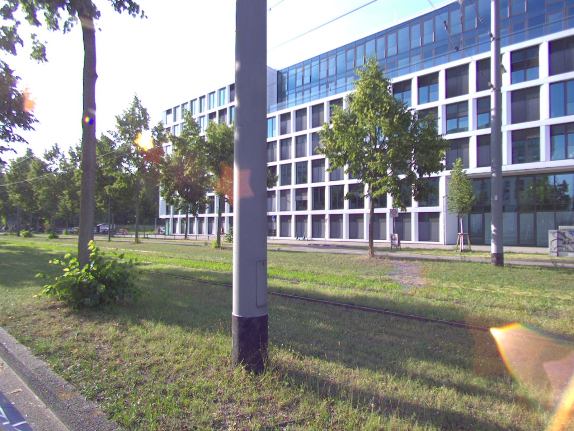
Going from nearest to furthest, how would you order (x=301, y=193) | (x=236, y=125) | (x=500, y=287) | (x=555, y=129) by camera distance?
(x=236, y=125)
(x=500, y=287)
(x=555, y=129)
(x=301, y=193)

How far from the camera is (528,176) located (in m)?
32.9

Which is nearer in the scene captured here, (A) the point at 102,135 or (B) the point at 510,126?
(A) the point at 102,135

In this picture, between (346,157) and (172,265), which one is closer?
(172,265)

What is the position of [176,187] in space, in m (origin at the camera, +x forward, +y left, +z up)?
(39.76, 12.41, 3.01)

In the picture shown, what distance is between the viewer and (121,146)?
2797 centimetres

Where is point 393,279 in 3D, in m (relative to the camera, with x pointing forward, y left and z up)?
(9.65, -2.83, -1.65)

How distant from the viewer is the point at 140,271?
11.4 m

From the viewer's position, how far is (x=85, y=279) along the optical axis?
8.99 metres

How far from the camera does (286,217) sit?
4833cm

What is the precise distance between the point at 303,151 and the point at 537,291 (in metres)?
40.7

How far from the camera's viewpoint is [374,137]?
1602 centimetres

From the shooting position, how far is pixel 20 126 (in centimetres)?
1252

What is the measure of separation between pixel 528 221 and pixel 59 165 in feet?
159

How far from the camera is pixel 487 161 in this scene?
3320 cm

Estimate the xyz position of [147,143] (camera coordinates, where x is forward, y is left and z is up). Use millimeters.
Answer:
(28002, 11045, 5548)

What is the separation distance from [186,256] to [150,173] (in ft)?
37.3

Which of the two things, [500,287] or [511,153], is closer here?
[500,287]

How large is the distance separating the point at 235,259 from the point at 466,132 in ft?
91.5

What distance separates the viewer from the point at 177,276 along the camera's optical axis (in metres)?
10.2

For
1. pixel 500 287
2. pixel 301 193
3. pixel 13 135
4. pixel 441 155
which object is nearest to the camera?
pixel 500 287

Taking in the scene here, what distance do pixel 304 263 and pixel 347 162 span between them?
4.24 metres

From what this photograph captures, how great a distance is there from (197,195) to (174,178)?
167 inches
